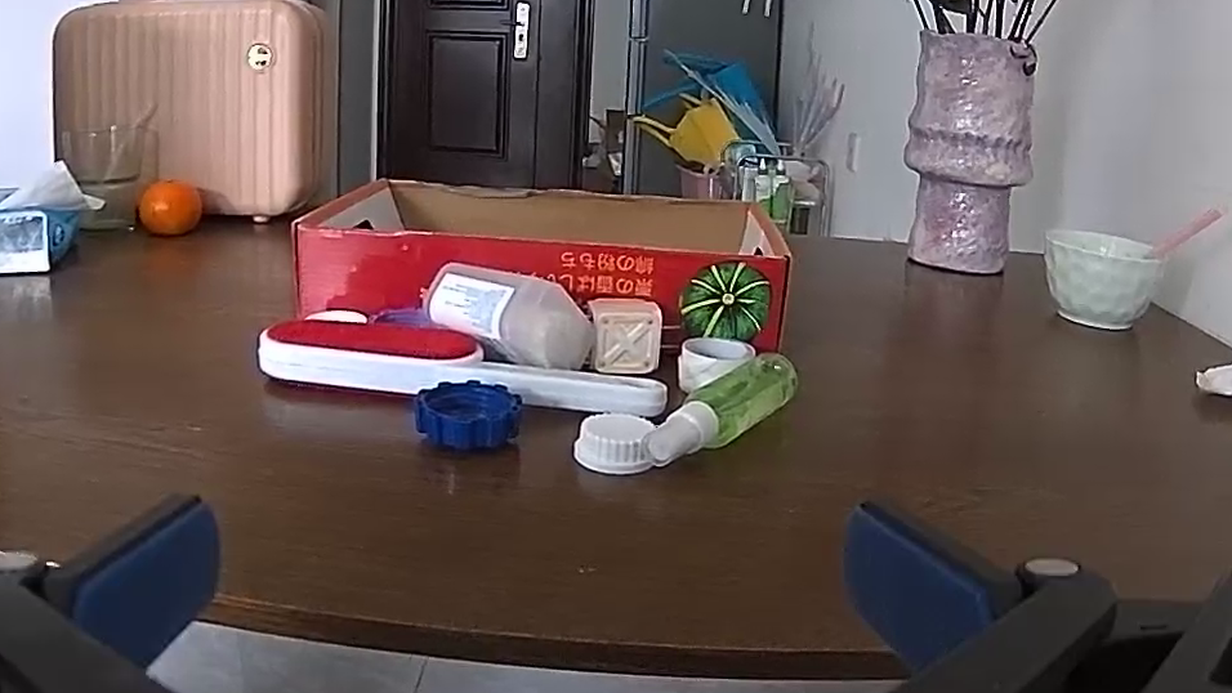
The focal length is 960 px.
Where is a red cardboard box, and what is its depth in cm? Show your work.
Position in the image: (371, 247)
Endpoints: (294, 240), (789, 279)
Size in pixels = √((789 − 294)² + (279 − 240)²) = 497 px
Actual size ≈ 32.7 cm
Distance = focal length × actual size / size in pixels = 960 × 32.7 / 497 = 63.2 cm
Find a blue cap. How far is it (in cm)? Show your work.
Position in the image: (456, 416)
Endpoints: (414, 416), (519, 416)
Size in pixels = 519 − 414 = 105 px
Actual size ≈ 5.3 cm
Distance = focal length × actual size / size in pixels = 960 × 5.3 / 105 = 48.5 cm
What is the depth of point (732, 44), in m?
3.417
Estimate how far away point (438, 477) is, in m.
0.440
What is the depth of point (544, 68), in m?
5.204
